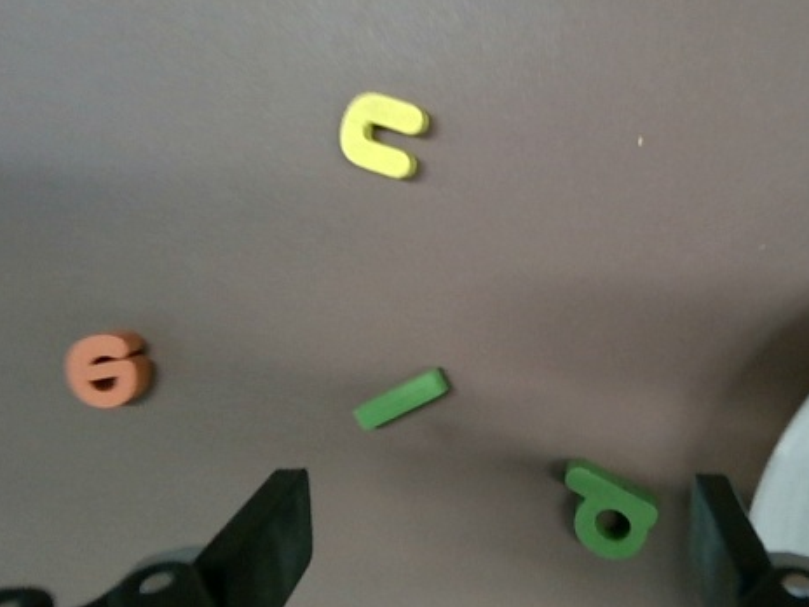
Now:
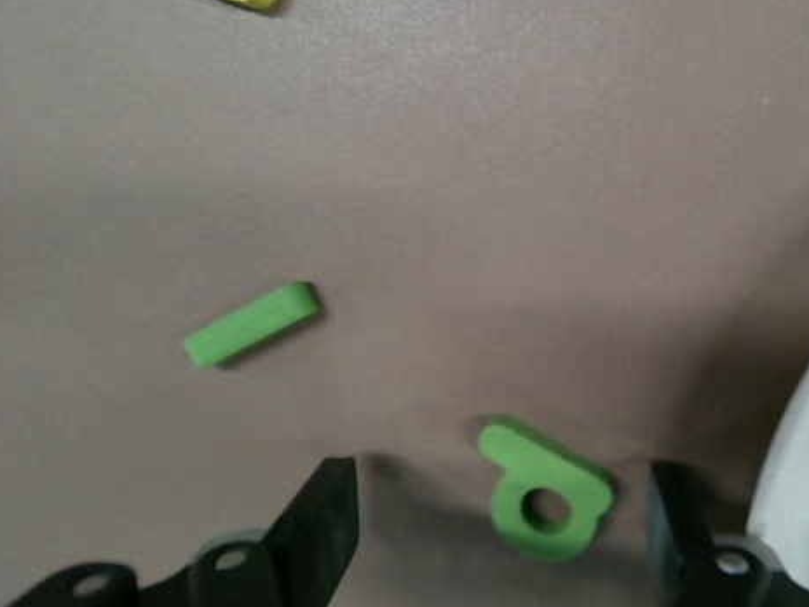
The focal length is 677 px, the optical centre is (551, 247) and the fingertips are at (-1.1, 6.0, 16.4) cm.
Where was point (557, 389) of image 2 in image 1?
[617, 438]
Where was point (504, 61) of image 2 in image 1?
[580, 214]
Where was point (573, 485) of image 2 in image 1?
[630, 506]
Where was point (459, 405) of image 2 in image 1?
[550, 453]
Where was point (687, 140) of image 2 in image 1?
[707, 270]
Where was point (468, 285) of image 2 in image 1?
[554, 368]
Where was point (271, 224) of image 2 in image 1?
[412, 326]
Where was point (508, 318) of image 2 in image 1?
[583, 391]
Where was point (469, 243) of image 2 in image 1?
[555, 338]
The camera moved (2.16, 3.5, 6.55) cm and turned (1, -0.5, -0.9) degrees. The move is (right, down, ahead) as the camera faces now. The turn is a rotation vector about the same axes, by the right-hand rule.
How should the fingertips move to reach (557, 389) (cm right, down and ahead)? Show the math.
Same point in image 1: (617, 438)
Lens distortion: small
With the camera's turn undone = (617, 438) rotated by (-1, 0.5, 0.9) degrees = (620, 452)
Parallax in x = 620 − 557 = 63 px
Pixels from centre = 620 − 551 = 69 px
Depth = (focal length × move right − pixels from centre × move ahead) / parallax = (677 × 2.16 − 69 × 6.55) / 63 = (1462.32 − 451.95) / 63 = 1010.37 / 63 = 16.0 cm
Right of the camera = (x − centre x) × depth / focal length = (557 − 551) × 16.0 / 677 = 0.1 cm
Down from the camera = (y − centre y) × depth / focal length = (389 − 247) × 16.0 / 677 = 3.4 cm
From the fingertips = (right, down, depth) − fingertips = (0.1, 3.4, 16.0) − (-1.1, 6.0, 16.4) = (1.2, -2.6, -0.4) cm
Between the fingers? no
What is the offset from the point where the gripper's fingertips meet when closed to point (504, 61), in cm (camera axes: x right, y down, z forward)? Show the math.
Same point in image 1: (580, 214)
Lens distortion: small
With the camera's turn undone = (580, 214) rotated by (-1, 0.5, 0.9) degrees = (586, 226)
Parallax in y = 226 − 61 = 165 px
Pixels from centre = 226 − 247 = -21 px
Depth = (focal length × move down − pixels from centre × move ahead) / parallax = (677 × 3.5 − (-21) × 6.55) / 165 = (2369.5 − (-137.55)) / 165 = 2507.05 / 165 = 15.2 cm
Right of the camera = (x − centre x) × depth / focal length = (504 − 551) × 15.2 / 677 = -1.1 cm
Down from the camera = (y − centre y) × depth / focal length = (61 − 247) × 15.2 / 677 = -4.2 cm
From the fingertips = (right, down, depth) − fingertips = (-1.1, -4.2, 15.2) − (-1.1, 6.0, 16.4) = (0.0, -10.2, -1.2) cm
Between the fingers? no
